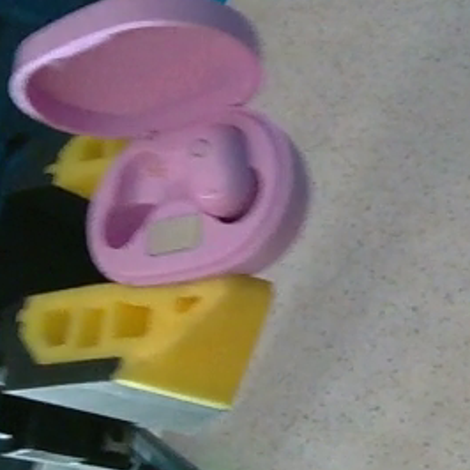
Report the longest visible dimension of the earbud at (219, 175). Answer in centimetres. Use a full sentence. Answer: The real-world length of the earbud at (219, 175) comes to approximately 2 cm.
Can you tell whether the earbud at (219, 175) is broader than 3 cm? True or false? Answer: False.
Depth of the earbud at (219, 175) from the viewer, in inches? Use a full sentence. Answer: The distance from the camera to the earbud at (219, 175) is 6 in.
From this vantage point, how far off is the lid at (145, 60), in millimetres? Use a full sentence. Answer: The lid at (145, 60) appears at a camera distance of 154 mm.
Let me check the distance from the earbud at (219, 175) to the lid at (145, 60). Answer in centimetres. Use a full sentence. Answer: The estimated distance from the lid at (145, 60) to the earbud at (219, 175) is 3 cm.
